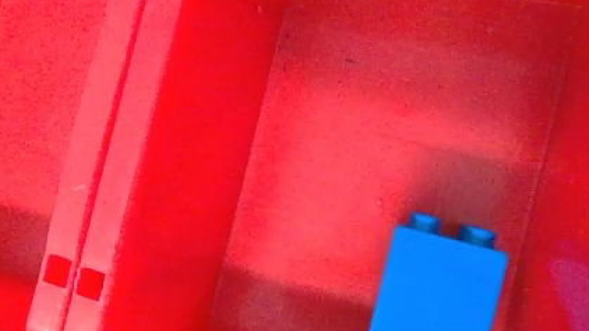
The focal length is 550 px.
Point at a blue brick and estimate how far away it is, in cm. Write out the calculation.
Location: (438, 299)
Edge pixels: (381, 283), (496, 312)
Apparent size = sqrt((496 - 381)^2 + (312 - 283)^2) = 119 px
Real size: about 3.2 cm
Depth = focal length * real size / apparent size = 550 * 3.2 / 119 = 14.8 cm
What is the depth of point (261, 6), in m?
0.176
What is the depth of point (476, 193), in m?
0.181
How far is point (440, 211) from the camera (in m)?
0.183
